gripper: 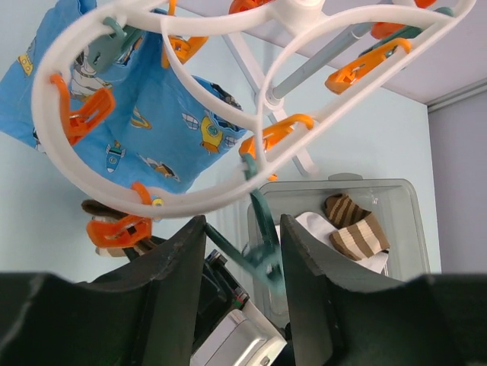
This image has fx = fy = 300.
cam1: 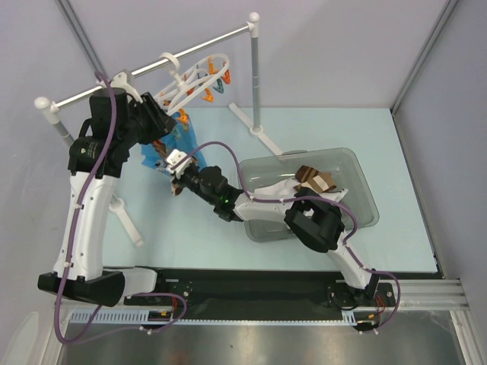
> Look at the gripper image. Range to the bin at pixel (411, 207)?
26.5 inches.
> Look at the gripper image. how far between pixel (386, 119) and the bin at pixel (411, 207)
10.9 inches.
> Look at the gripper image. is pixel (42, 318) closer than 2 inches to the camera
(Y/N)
Y.
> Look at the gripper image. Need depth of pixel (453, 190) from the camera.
33.9 inches.
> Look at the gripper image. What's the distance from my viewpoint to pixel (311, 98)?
27.6 inches.
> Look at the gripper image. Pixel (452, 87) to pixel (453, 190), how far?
11.7 inches.
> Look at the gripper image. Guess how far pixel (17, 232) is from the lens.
15.0 inches.
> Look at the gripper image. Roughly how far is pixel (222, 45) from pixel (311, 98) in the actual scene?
9.4 inches.
